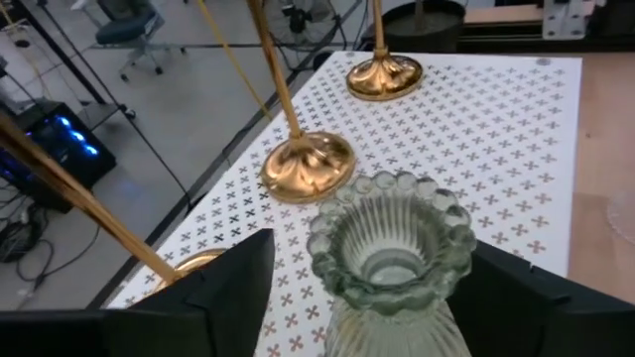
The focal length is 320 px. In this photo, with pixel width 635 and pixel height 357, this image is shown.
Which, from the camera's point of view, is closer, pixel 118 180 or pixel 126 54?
pixel 118 180

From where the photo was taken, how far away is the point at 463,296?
85 millimetres

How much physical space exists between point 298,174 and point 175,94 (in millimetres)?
2818

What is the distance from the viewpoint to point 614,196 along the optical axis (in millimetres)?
306

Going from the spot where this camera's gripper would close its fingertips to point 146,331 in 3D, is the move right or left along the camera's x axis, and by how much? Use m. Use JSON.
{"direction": "left", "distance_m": 0.033}

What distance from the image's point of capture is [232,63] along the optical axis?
280.7cm

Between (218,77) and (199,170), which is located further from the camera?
(218,77)

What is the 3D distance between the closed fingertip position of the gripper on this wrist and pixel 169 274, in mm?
90

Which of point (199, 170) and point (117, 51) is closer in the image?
point (199, 170)

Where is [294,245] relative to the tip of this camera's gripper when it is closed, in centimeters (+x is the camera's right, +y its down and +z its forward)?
(-2.5, 1.8, 7.6)

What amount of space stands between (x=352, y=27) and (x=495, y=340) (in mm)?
2878

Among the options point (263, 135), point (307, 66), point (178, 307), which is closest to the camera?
point (178, 307)

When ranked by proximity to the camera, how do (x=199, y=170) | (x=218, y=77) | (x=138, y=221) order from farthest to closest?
(x=218, y=77)
(x=199, y=170)
(x=138, y=221)

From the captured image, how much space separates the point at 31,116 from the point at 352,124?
2.227 metres

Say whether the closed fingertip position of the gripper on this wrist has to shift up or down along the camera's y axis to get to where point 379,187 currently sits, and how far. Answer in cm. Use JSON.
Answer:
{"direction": "up", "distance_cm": 1.7}

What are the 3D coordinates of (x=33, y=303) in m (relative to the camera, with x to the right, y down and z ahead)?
(-1.337, 0.569, 1.481)

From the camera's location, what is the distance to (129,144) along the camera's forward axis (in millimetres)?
2268

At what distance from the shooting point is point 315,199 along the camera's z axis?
20.5cm

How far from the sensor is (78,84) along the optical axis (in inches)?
105.84

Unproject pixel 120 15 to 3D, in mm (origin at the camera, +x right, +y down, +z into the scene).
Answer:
(-1913, -1595, 3042)

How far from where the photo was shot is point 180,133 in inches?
87.65

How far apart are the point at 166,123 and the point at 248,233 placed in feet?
8.069

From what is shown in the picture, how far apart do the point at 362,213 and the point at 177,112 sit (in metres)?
2.653

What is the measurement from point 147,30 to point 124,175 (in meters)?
1.648

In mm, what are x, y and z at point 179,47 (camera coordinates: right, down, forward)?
(-1476, -1409, 3334)

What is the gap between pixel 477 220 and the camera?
17.0cm

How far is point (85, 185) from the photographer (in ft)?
6.531
